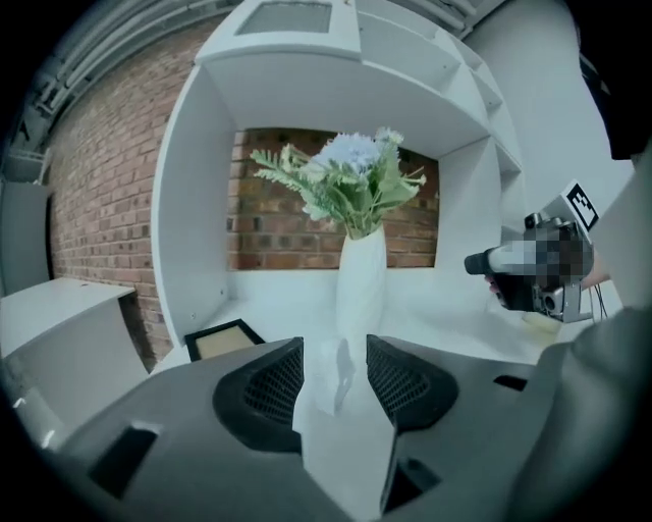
Prompt: Can you estimate how far the point at (223,151) is from the point at (376,119) in inches? Number only.
Response: 15.7

Prompt: Give me the depth of the point at (329,202). Report lengths in inches. Number only.
Response: 6.9

Prompt: Which is closer to the camera if you compare the point at (376,119) and the point at (360,321)?
Response: point at (360,321)

Prompt: For this image, determine the depth of the point at (301,207). Report lengths in inches. Number only.
Response: 18.2

Prompt: Compute the depth of the point at (289,313) in camera coordinates. Report lengths in inches. Number only.
Response: 13.2

Prompt: The point at (355,264) is it farther from camera than the point at (223,151)? (Y/N)
Response: N

Prompt: how far the point at (360,321) from the point at (329,202)
Report lengths in inches. Number only.
Response: 6.5

